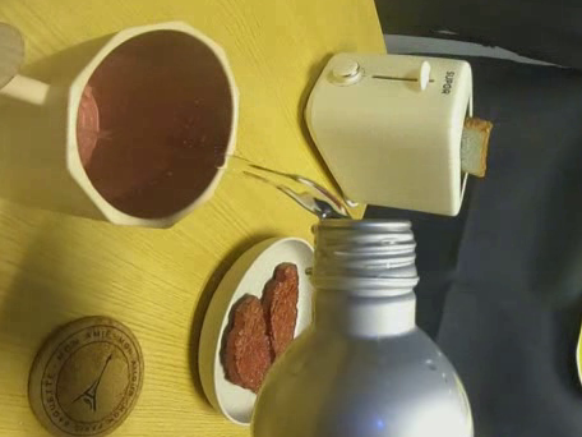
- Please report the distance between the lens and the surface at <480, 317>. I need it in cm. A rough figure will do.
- Roughly 60 centimetres.
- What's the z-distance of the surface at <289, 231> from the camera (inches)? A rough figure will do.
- I'd say 17 inches.
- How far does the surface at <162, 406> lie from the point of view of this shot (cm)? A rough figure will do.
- 26 centimetres.
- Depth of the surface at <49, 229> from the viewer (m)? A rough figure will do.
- The depth is 0.19 metres.
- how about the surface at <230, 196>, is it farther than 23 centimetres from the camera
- yes
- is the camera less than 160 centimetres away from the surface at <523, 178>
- yes
